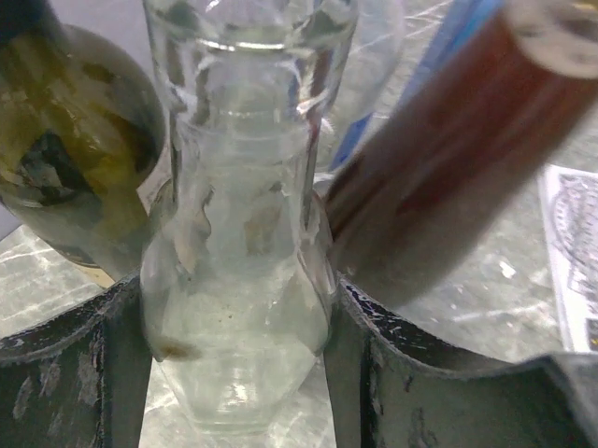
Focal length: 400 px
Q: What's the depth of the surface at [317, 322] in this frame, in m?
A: 0.119 m
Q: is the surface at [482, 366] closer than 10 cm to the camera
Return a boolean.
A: True
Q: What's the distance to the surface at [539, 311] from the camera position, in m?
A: 0.346 m
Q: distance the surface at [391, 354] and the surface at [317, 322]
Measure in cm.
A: 4.6 cm
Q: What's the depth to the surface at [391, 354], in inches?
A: 3.0 in
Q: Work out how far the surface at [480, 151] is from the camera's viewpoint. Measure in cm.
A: 11.9 cm
